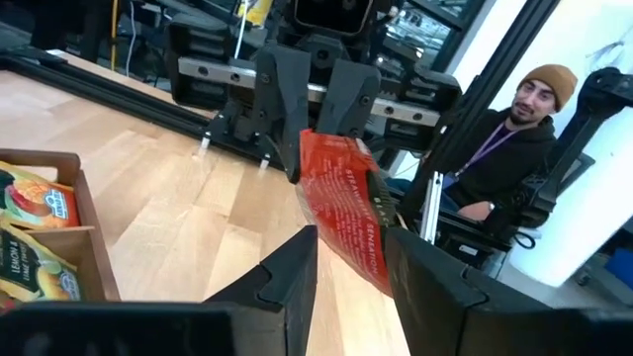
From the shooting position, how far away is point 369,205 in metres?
0.117

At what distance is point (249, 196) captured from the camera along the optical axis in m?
0.478

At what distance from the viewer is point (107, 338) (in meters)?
0.036

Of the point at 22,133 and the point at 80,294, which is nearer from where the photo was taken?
the point at 80,294

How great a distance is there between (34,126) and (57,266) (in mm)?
296

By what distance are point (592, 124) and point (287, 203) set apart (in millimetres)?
635

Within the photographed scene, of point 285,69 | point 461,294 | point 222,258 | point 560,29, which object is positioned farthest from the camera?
point 560,29

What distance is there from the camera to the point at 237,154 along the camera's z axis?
575 millimetres

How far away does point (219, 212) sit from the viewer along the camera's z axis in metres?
0.413

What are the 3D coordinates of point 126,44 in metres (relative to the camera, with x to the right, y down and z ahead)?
(-1.194, -0.852, 1.959)

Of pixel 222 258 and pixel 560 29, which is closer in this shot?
pixel 222 258

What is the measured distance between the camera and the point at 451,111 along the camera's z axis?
0.212 metres

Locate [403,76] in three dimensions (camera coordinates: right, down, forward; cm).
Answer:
(5.5, -6.9, 21.0)

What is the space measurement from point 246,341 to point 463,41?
3.747 meters

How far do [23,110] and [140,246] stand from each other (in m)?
0.288

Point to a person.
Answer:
(514, 148)

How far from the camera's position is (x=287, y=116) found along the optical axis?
172mm

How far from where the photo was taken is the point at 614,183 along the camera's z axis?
2.251 metres
